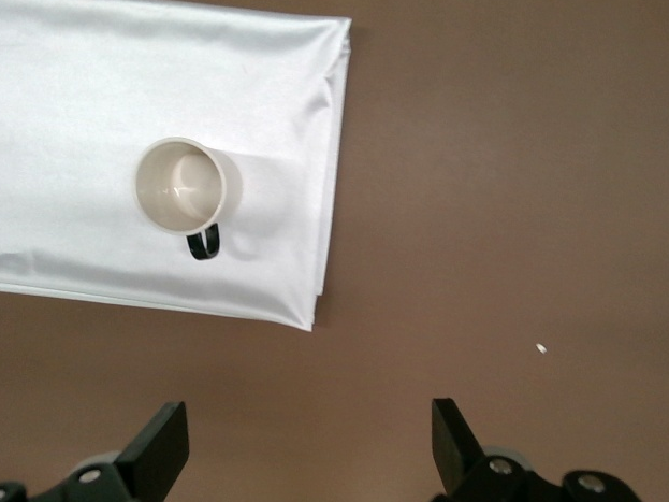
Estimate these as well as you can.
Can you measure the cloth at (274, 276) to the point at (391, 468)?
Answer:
Taking depth into account, the cloth at (274, 276) and the point at (391, 468) are 29.6cm apart.
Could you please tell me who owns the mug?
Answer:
Sorry, the photo can't show that.
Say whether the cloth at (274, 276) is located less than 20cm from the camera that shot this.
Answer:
No
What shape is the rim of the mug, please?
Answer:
The rim of the mug is round.
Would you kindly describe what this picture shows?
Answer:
A mug with a dark handle sits on a folded white cloth on a brown surface, with two black gripper parts at the bottom edge and a tiny white speck to the right.
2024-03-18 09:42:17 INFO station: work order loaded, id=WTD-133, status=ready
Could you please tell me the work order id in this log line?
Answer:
It is WTD-133.
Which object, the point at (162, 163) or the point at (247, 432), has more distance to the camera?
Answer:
Given the point at (162, 163) and the point at (247, 432), the farther one from the lens is the point at (247, 432).
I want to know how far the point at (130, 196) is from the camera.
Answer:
The range from the camera to the point at (130, 196) is 49.2cm.
